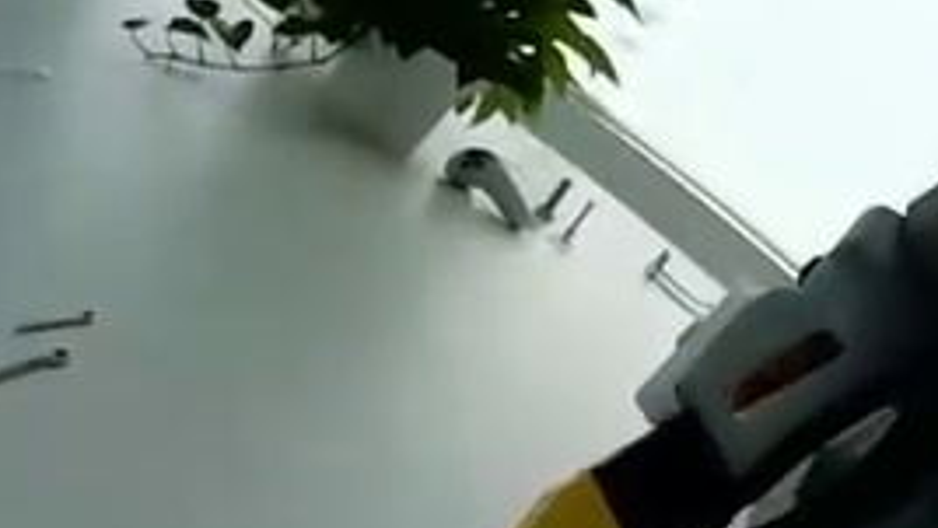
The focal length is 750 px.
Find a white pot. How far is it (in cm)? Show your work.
Location: (383, 103)
Edges: (334, 67), (438, 119)
Size in the image = √((438 - 334)² + (119 - 67)²) = 116 px
True size ≈ 12.7 cm
Distance from the camera = focal length × true size / size in the image = 750 × 12.7 / 116 = 82.1 cm
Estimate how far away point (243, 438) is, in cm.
29.2
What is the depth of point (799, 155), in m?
2.039
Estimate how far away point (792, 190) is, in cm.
207.0
